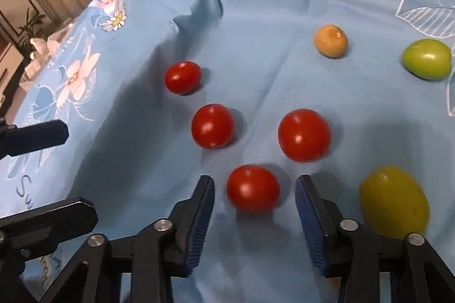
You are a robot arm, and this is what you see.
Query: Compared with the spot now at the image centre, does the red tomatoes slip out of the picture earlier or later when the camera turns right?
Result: later
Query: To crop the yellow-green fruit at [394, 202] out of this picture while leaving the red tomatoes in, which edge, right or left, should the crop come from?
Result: right
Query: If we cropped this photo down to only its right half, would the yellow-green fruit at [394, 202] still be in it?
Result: yes
